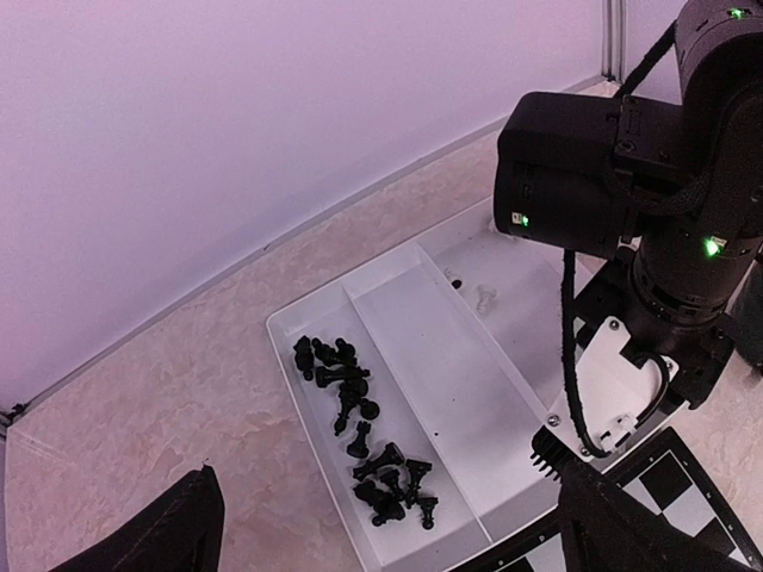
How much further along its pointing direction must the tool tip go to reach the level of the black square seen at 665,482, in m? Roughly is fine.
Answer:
Roughly 0.08 meters ahead of the tips.
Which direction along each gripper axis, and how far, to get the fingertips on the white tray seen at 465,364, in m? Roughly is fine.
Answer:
You'd move 0.07 meters right, 0.12 meters down and 0.22 meters forward.
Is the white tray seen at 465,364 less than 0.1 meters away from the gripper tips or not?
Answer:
no
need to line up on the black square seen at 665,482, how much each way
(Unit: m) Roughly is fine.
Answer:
Translate 0.20 meters right and 0.13 meters down.
